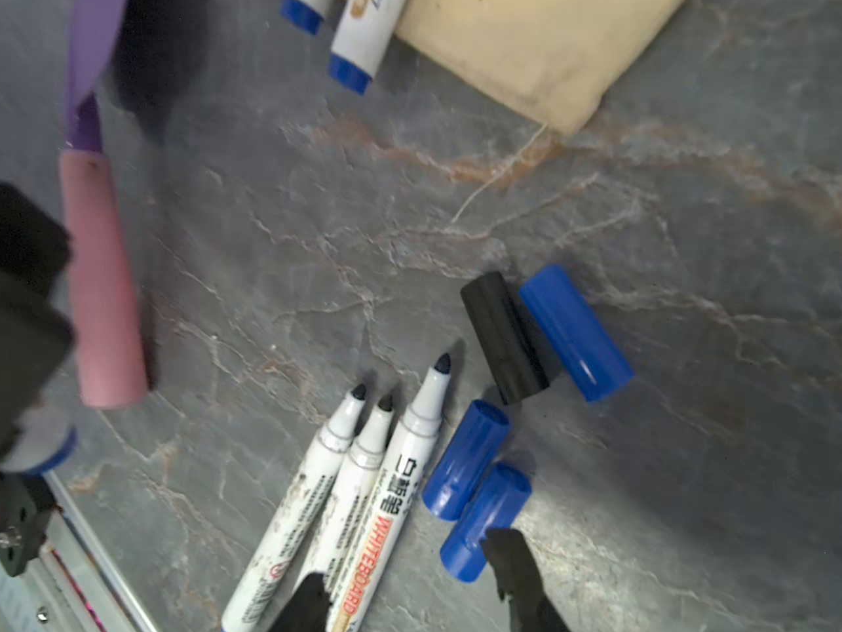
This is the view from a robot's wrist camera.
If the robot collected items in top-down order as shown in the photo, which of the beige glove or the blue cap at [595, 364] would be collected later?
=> the blue cap
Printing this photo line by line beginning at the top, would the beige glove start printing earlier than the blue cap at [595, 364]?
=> yes
